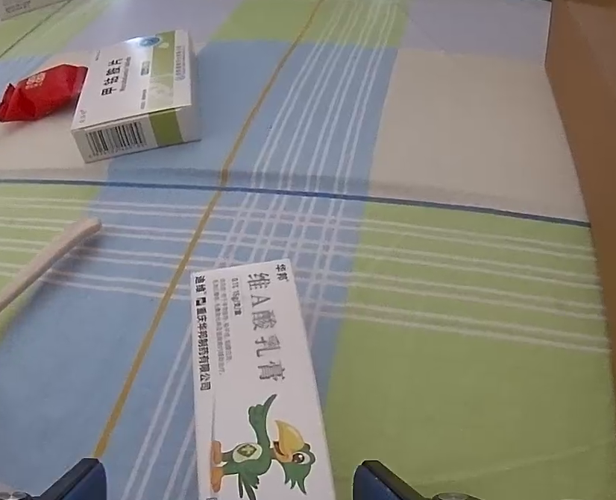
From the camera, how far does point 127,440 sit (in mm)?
184

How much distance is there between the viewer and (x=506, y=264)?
238 mm

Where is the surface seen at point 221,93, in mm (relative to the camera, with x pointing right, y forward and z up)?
(-53, 351, 103)

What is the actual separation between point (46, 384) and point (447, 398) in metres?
0.16

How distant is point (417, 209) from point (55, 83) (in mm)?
256

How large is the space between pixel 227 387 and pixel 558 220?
0.18m

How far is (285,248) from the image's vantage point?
0.820ft

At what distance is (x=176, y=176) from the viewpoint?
292mm

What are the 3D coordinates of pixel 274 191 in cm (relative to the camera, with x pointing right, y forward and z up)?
(-1.6, 27.8, 2.9)

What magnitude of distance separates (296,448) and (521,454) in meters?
0.08

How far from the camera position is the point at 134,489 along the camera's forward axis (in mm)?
170

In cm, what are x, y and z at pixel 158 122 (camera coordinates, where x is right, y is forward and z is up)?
(-8.1, 29.9, 7.3)

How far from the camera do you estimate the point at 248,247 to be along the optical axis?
253 mm

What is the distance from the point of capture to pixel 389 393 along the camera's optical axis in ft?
0.64

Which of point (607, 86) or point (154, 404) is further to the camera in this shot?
point (607, 86)

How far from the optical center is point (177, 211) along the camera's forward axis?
0.894ft

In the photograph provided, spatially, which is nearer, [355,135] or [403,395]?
[403,395]

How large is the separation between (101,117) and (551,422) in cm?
27.2

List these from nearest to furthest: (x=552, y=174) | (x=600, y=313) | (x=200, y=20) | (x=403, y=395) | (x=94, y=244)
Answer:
1. (x=403, y=395)
2. (x=600, y=313)
3. (x=94, y=244)
4. (x=552, y=174)
5. (x=200, y=20)

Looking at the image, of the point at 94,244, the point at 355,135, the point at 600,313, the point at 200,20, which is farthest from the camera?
the point at 200,20

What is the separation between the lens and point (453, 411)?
0.19m

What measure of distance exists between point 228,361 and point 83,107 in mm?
209

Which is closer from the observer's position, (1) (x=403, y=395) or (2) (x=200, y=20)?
(1) (x=403, y=395)
